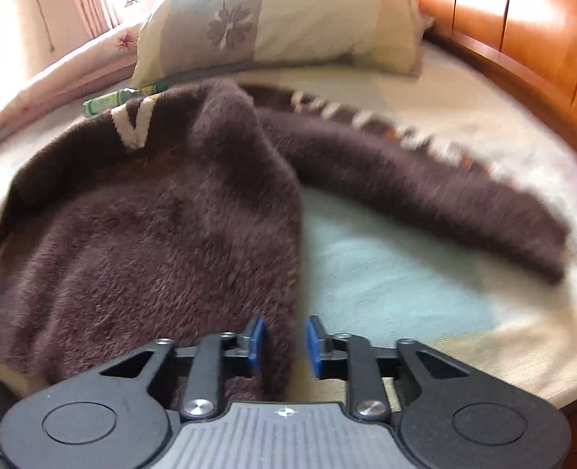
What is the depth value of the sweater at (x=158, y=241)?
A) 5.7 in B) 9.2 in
B
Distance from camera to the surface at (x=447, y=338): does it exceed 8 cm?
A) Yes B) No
A
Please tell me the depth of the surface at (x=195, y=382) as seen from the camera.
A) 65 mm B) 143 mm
A
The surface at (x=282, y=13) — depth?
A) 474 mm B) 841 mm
A
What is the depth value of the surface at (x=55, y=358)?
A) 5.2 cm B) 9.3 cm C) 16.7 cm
C
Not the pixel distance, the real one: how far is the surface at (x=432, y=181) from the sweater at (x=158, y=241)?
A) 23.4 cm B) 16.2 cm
A
